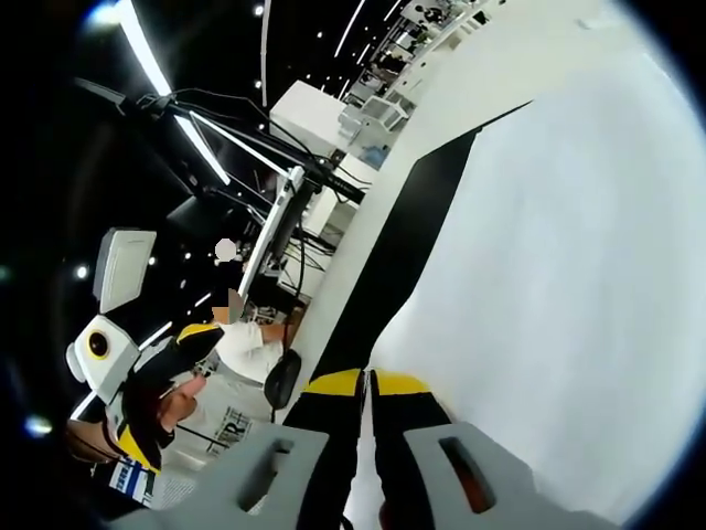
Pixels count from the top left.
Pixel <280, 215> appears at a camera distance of 14 inches.
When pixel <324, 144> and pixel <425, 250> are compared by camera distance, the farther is pixel <324, 144>.
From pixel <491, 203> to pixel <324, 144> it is 171 inches.
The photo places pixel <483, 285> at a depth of 4 inches.
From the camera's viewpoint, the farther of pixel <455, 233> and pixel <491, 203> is pixel <455, 233>.
